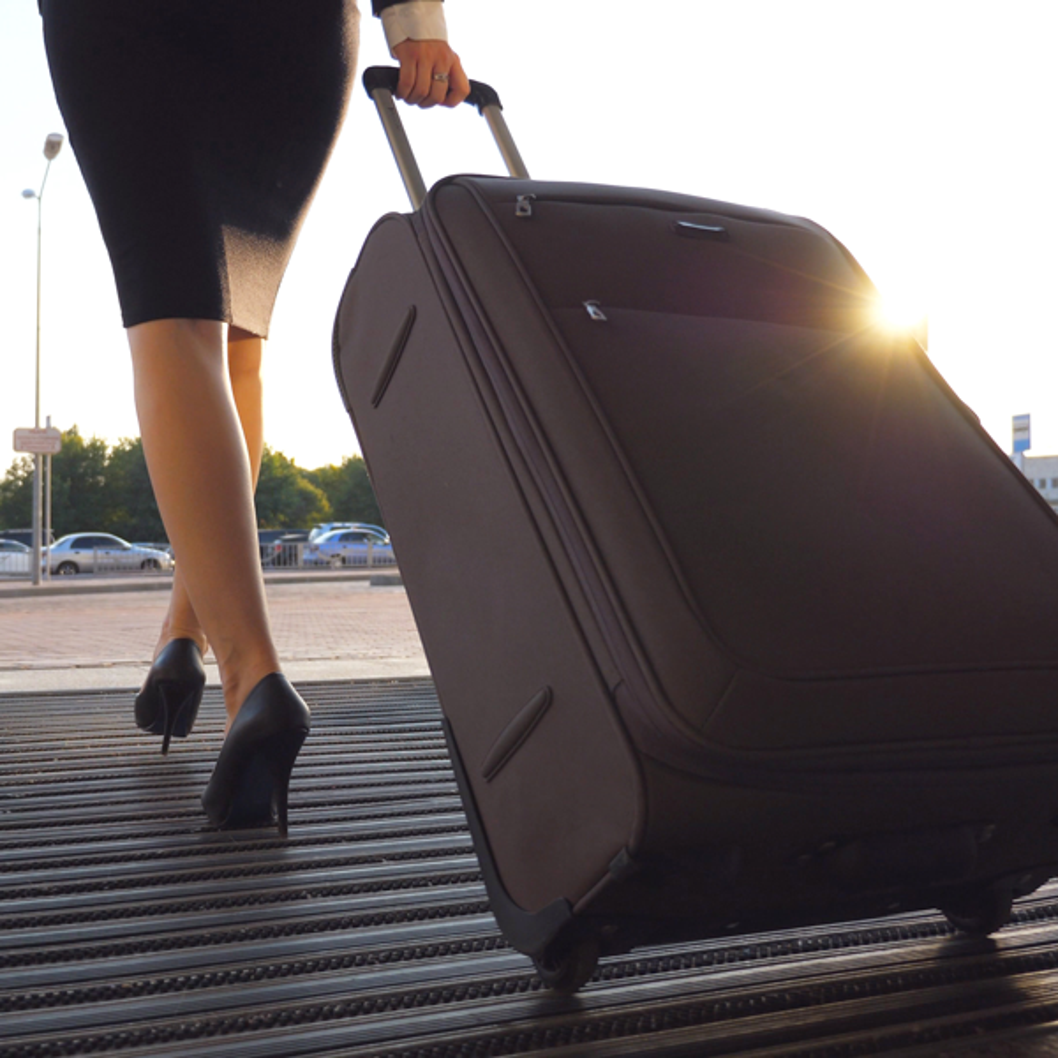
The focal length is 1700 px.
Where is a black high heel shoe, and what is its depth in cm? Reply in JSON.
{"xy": [258, 759], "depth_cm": 185.0}
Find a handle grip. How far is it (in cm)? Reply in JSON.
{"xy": [402, 145], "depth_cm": 179.5}
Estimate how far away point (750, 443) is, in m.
1.429
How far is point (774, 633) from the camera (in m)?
1.322
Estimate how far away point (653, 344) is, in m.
1.490
